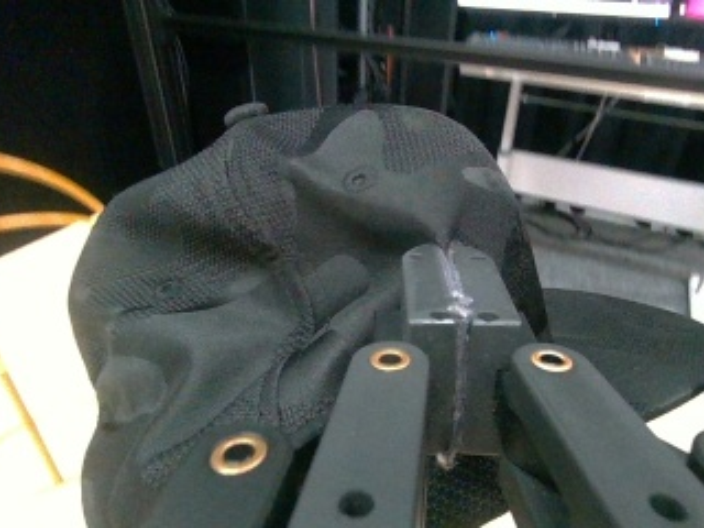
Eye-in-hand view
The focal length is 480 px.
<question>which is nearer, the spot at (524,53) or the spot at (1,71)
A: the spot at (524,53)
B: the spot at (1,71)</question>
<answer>A: the spot at (524,53)</answer>
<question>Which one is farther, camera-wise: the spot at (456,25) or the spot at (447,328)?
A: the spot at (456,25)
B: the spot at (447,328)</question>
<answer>A: the spot at (456,25)</answer>
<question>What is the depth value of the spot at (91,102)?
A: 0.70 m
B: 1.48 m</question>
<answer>B: 1.48 m</answer>
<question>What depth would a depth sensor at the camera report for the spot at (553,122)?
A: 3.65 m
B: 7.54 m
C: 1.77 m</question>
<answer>C: 1.77 m</answer>
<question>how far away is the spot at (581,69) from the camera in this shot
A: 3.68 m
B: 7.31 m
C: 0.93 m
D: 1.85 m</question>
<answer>C: 0.93 m</answer>
